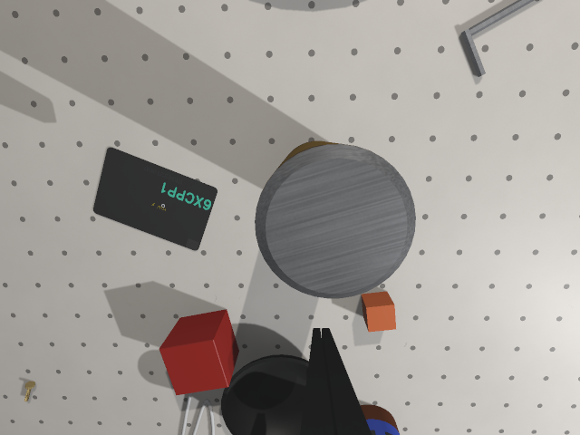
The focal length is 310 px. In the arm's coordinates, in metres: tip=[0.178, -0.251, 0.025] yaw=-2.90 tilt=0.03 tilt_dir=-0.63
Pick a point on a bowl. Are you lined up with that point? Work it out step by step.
Bowl: pixel (266, 397)
Where the gripper would land: (311, 242)
Gap right in the picture ~ -0.037 m
Gap up in the picture ~ -0.143 m
Picture right, in the arm's axes = (cos(yaw), sin(yaw)) = (cos(-2.90), sin(-2.90)) = (-0.971, -0.239)
Picture up, in the arm's axes = (-sin(yaw), cos(yaw)) = (0.239, -0.971)
Move = gap right * picture right + gap up * picture up = -0.037 * (-0.971, -0.239) + (-0.143) * (0.239, -0.971) = (0.002, 0.148) m
Target = tip + move = (0.178, -0.251) + (0.002, 0.148) = (0.180, -0.103) m
Length of the move = sqrt(0.002**2 + 0.148**2) = 0.148 m
Lined up (within 0.02 m)? 0.148 >= 0.02, so no
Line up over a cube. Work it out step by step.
Cube: pixel (378, 311)
Where the gripper would land: (311, 242)
Gap right in the picture ~ 0.050 m
Gap up in the picture ~ -0.046 m
Picture right, in the arm's axes = (cos(yaw), sin(yaw)) = (cos(-2.90), sin(-2.90)) = (-0.971, -0.239)
Picture up, in the arm's axes = (-sin(yaw), cos(yaw)) = (0.239, -0.971)
Move = gap right * picture right + gap up * picture up = 0.050 * (-0.971, -0.239) + (-0.046) * (0.239, -0.971) = (-0.060, 0.033) m
Target = tip + move = (0.178, -0.251) + (-0.060, 0.033) = (0.118, -0.218) m
Length of the move = sqrt((-0.060)**2 + 0.033**2) = 0.068 m
Already lined up (within 0.02 m)? 0.068 >= 0.02, so no
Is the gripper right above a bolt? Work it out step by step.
Bolt: pixel (29, 386)
Where the gripper would land: (311, 242)
Gap right in the picture ~ -0.250 m
Gap up in the picture ~ -0.137 m
Picture right, in the arm's axes = (cos(yaw), sin(yaw)) = (cos(-2.90), sin(-2.90)) = (-0.971, -0.239)
Picture up, in the arm's axes = (-sin(yaw), cos(yaw)) = (0.239, -0.971)
Move = gap right * picture right + gap up * picture up = -0.250 * (-0.971, -0.239) + (-0.137) * (0.239, -0.971) = (0.210, 0.193) m
Target = tip + move = (0.178, -0.251) + (0.210, 0.193) = (0.388, -0.058) m
Length of the move = sqrt(0.210**2 + 0.193**2) = 0.285 m
Lined up (within 0.02 m)? 0.285 >= 0.02, so no
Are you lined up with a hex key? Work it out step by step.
Hex key: pixel (482, 26)
Where the gripper would land: (311, 242)
Gap right in the picture ~ 0.106 m
Gap up in the picture ~ 0.147 m
Picture right, in the arm's axes = (cos(yaw), sin(yaw)) = (cos(-2.90), sin(-2.90)) = (-0.971, -0.239)
Picture up, in the arm's axes = (-sin(yaw), cos(yaw)) = (0.239, -0.971)
Move = gap right * picture right + gap up * picture up = 0.106 * (-0.971, -0.239) + 0.147 * (0.239, -0.971) = (-0.068, -0.168) m
Target = tip + move = (0.178, -0.251) + (-0.068, -0.168) = (0.110, -0.419) m
Length of the move = sqrt((-0.068)**2 + (-0.168)**2) = 0.181 m
Lined up (within 0.02 m)? 0.181 >= 0.02, so no
